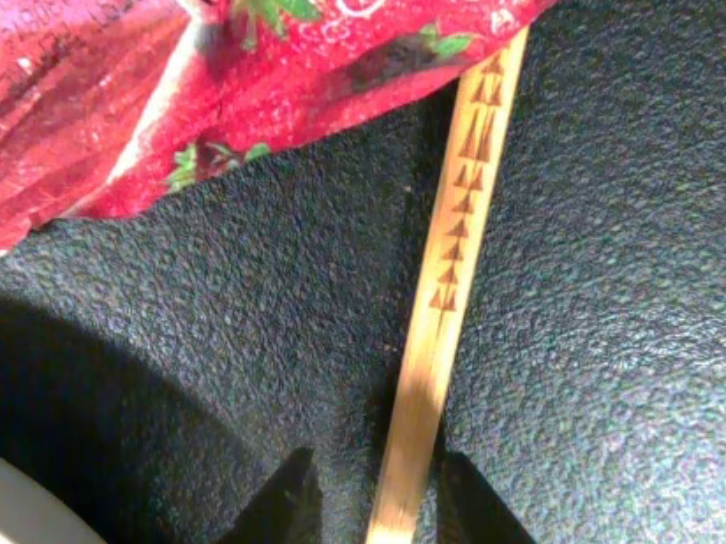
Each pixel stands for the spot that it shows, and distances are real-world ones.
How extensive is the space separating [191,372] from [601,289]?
72 mm

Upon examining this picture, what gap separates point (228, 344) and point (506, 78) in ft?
0.208

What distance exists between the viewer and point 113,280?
3.92 inches

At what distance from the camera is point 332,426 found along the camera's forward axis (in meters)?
0.103

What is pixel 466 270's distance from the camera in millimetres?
90

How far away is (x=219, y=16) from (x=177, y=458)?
0.078 meters

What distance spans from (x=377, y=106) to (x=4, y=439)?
9.3 cm

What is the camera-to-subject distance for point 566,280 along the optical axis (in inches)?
3.67

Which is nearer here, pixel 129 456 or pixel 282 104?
pixel 282 104

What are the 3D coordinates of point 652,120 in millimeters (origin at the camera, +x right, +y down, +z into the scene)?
(44, -23, 86)

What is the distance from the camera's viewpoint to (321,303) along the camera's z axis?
98mm

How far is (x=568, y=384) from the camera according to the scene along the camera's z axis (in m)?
0.098

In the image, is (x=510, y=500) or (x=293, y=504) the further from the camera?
(x=510, y=500)

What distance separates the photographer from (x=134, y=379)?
0.104 m

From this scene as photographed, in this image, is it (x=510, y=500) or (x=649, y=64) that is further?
(x=510, y=500)

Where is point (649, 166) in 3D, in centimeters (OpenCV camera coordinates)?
(4.4, -1.6, 8.8)

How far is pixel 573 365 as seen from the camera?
97mm

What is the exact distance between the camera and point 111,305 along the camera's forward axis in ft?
0.330

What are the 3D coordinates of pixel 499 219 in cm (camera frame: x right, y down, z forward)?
(2.2, -0.8, 9.2)

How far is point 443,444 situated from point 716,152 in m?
0.065
